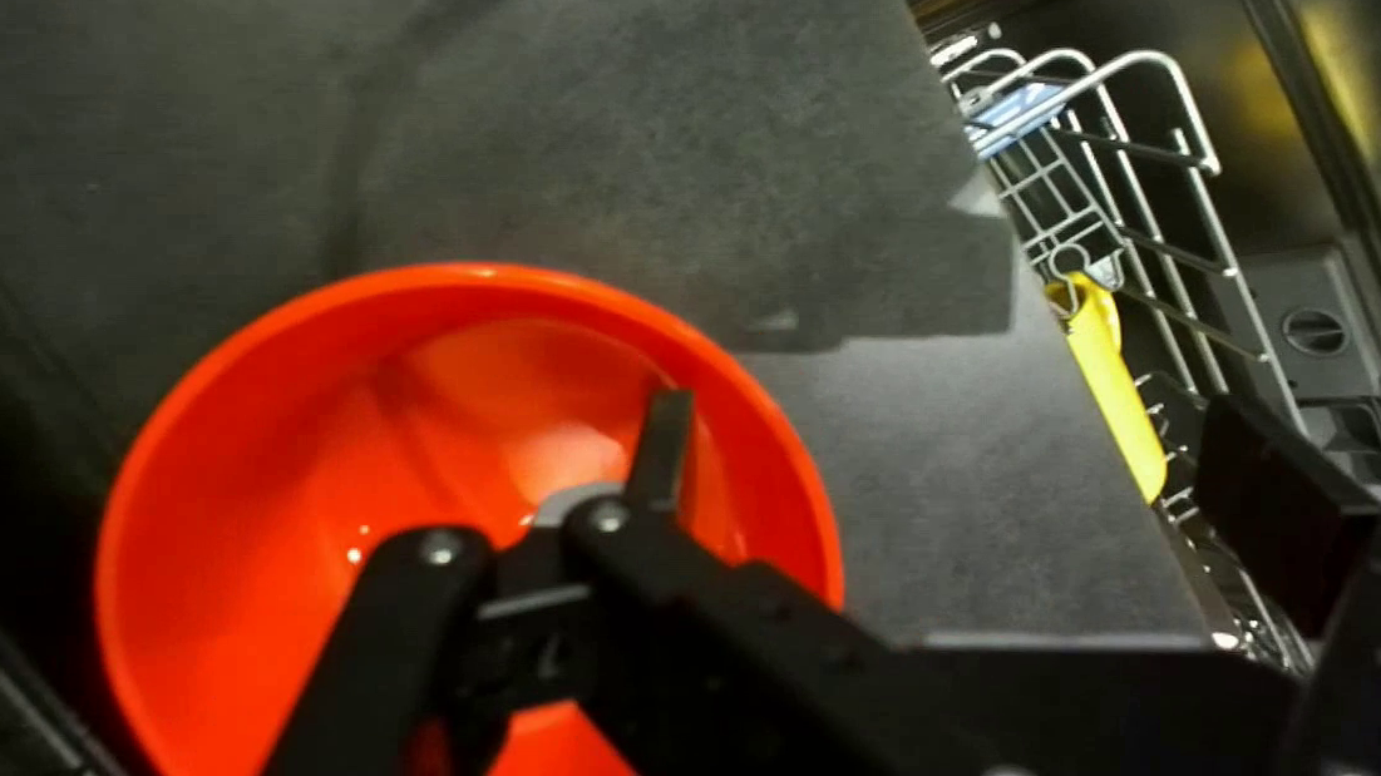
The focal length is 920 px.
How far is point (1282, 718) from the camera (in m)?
0.083
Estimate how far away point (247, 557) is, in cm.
19.8
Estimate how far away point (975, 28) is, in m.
0.601
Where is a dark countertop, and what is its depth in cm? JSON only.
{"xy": [779, 188], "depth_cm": 20.7}
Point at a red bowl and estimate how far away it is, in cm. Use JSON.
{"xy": [279, 463], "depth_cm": 20.0}
